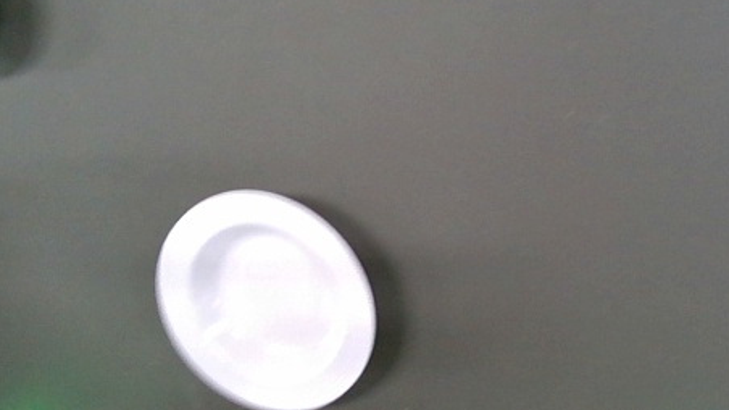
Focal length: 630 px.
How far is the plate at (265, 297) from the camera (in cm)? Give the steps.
Real span ≈ 22.0 cm
Opposite edges: (181, 217), (350, 387)
Apparent span = √((350 − 181)² + (387 − 217)²) = 240 px
Distance from the camera = focal length × real span ÷ apparent span = 630 × 22.0 ÷ 240 = 57.8 cm
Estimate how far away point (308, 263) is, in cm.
56.6
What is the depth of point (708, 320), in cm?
51.7
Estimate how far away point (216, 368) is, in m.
0.611
